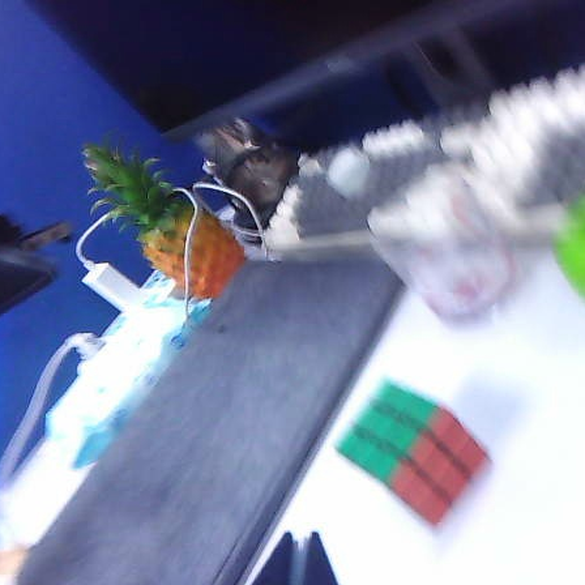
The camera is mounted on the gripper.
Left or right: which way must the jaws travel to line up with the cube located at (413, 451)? right
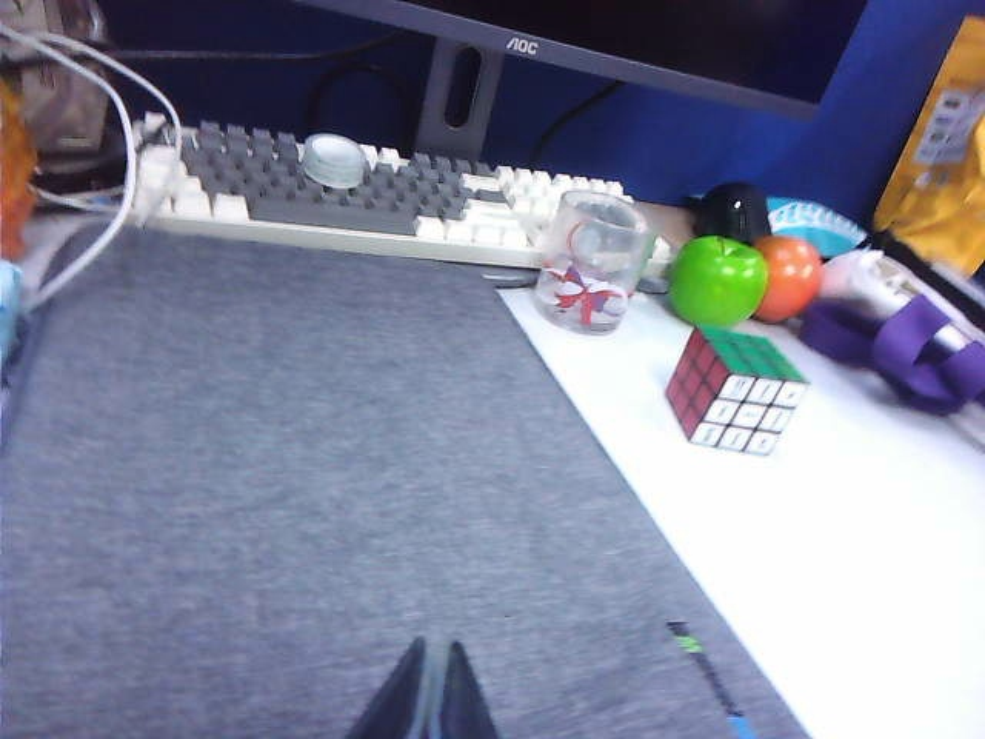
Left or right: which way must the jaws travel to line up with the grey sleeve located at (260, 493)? left
